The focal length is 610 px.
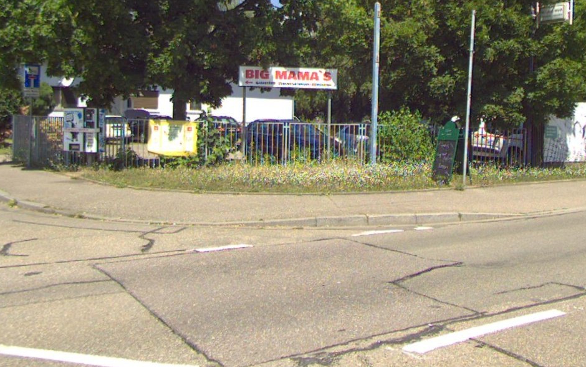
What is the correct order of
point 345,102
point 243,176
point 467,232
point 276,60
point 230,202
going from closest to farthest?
point 467,232 → point 230,202 → point 243,176 → point 276,60 → point 345,102

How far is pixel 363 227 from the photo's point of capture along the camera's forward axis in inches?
353

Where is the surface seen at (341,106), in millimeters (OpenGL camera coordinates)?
(3902, 6031, -49573)

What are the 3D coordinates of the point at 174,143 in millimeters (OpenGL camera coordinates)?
(-2881, 926, -14918)

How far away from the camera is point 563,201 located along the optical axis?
11.7 m

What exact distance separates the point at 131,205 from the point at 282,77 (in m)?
6.02

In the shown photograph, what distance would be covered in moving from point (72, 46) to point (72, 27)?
40 centimetres

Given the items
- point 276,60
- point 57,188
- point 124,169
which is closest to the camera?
point 57,188

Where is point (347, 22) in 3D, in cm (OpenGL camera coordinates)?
(144, 410, -1601)

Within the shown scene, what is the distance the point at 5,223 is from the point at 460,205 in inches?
284

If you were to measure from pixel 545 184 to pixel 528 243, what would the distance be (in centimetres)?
635

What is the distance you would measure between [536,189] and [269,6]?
8055mm

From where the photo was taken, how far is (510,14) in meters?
14.8

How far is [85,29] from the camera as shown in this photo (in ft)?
43.6

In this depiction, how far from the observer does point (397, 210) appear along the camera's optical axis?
9.73 meters

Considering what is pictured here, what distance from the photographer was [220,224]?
9.21 m

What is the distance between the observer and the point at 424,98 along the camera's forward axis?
17080 mm

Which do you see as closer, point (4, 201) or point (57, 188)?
point (4, 201)

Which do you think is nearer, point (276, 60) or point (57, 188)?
point (57, 188)

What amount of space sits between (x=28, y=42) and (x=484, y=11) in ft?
35.1

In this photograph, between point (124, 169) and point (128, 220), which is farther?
point (124, 169)

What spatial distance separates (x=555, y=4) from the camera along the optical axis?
49.9 ft

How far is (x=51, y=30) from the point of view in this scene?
42.9 ft
